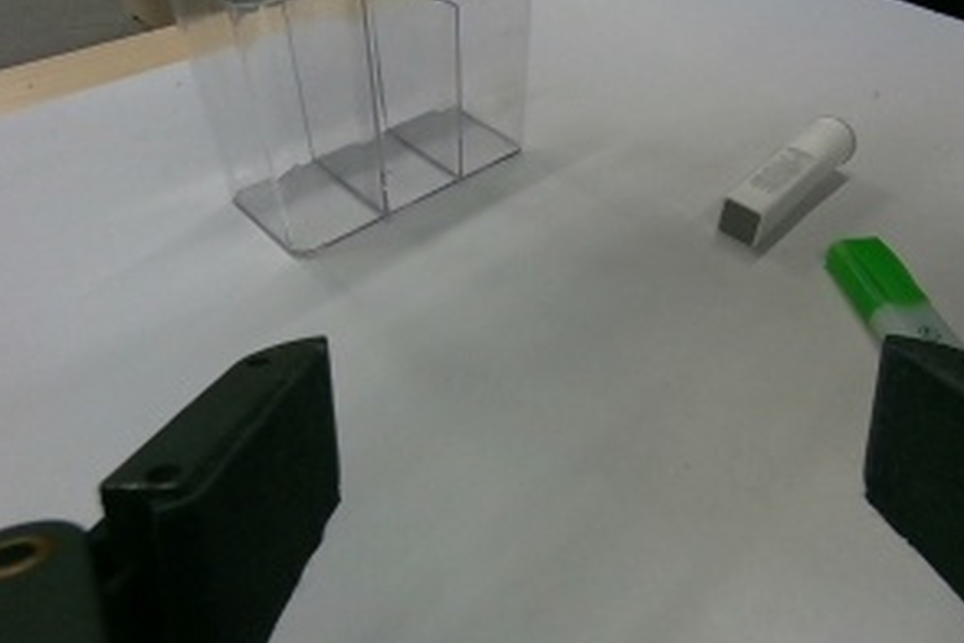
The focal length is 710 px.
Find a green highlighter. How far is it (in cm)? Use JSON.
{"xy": [886, 300], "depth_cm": 26.8}
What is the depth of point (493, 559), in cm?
20.1
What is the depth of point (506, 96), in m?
0.319
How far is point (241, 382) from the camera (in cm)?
8.3
